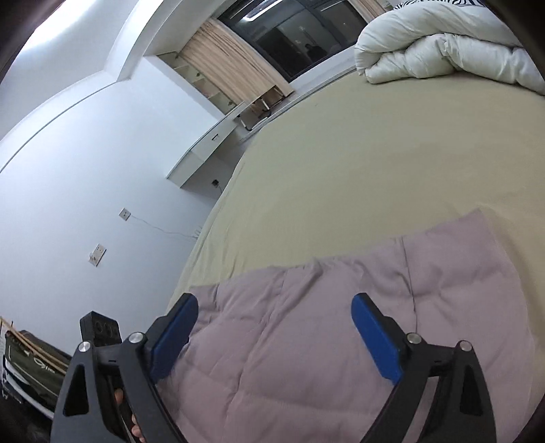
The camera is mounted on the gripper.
**i need the depth for the point at (282, 151)
1. 2309 mm 2. 729 mm 3. 4109 mm 4. 1297 mm**
2.

**What's nearer the camera in this picture, the point at (439, 175) or the point at (373, 186)?
1. the point at (373, 186) 2. the point at (439, 175)**
2.

**What's the length of the vector from the point at (282, 151) to the point at (439, 175)?
1. 338 mm 2. 111 mm 3. 194 mm 4. 588 mm**
4.

**Calculate the distance from the point at (233, 157) to the point at (373, 186).
1. 2259 mm 2. 1563 mm**
1.

**Camera distance of the point at (233, 157)?
1. 5095 mm 2. 2324 mm**
2.

**What depth does the camera see the point at (419, 124) at?
1. 155 mm 2. 311 mm 3. 1262 mm 4. 627 mm**
2.

